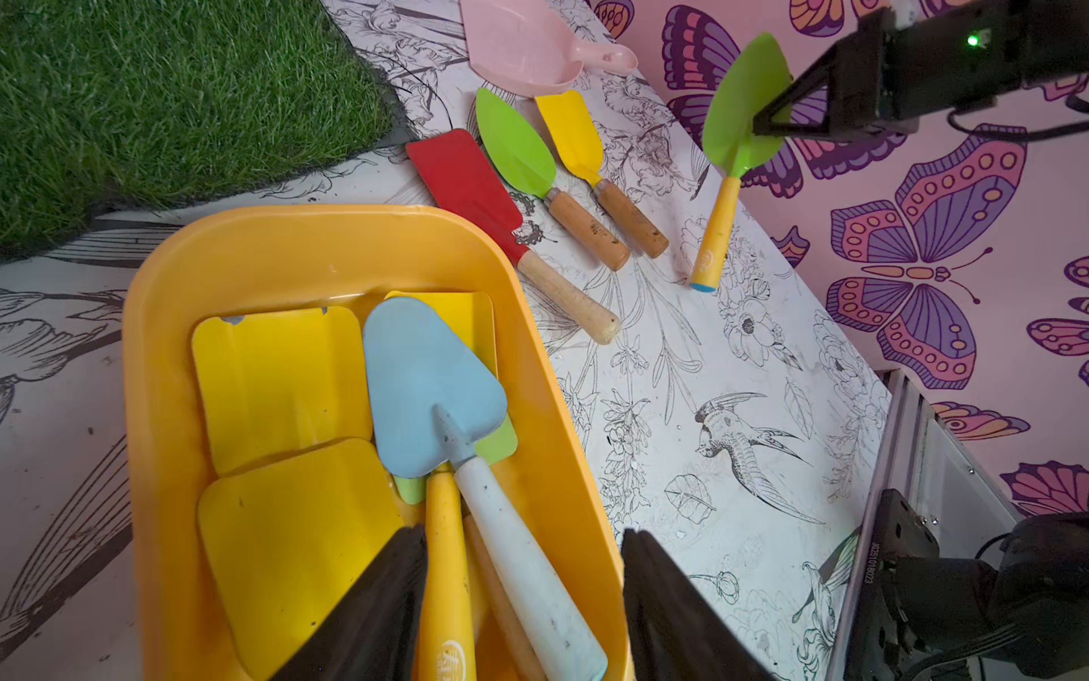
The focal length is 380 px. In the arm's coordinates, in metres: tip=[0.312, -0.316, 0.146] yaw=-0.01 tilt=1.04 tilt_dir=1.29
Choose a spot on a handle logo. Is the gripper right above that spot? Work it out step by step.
Handle logo: at (451, 657)
Going straight down, the gripper lands at: (421, 555)
Error right in the picture ≈ 0.010 m
Error up in the picture ≈ -0.036 m
Picture right, in the arm's axes = (cos(yaw), sin(yaw)) = (cos(-0.01), sin(-0.01)) = (1.000, -0.010)
Picture up, in the arm's axes = (-sin(yaw), cos(yaw)) = (0.010, 1.000)
Move = error right * picture right + error up * picture up = 0.010 * (1.000, -0.010) + (-0.036) * (0.010, 1.000) = (0.010, -0.036) m
Target = tip + move = (0.312, -0.316) + (0.010, -0.036) = (0.322, -0.352) m
Distance to move = sqrt(0.010^2 + (-0.036)^2) = 0.037 m
Lined up (within 0.02 m)? 0.037 >= 0.02, so no
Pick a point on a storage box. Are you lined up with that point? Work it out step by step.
Storage box: at (266, 235)
Going straight down, the gripper lands at: (421, 555)
Error right in the picture ≈ -0.098 m
Error up in the picture ≈ 0.119 m
Picture right, in the arm's axes = (cos(yaw), sin(yaw)) = (cos(-0.01), sin(-0.01)) = (1.000, -0.010)
Picture up, in the arm's axes = (-sin(yaw), cos(yaw)) = (0.010, 1.000)
Move = error right * picture right + error up * picture up = -0.098 * (1.000, -0.010) + 0.119 * (0.010, 1.000) = (-0.097, 0.120) m
Target = tip + move = (0.312, -0.316) + (-0.097, 0.120) = (0.215, -0.196) m
Distance to move = sqrt((-0.097)^2 + 0.120^2) = 0.154 m
Lined up (within 0.02 m)? 0.154 >= 0.02, so no
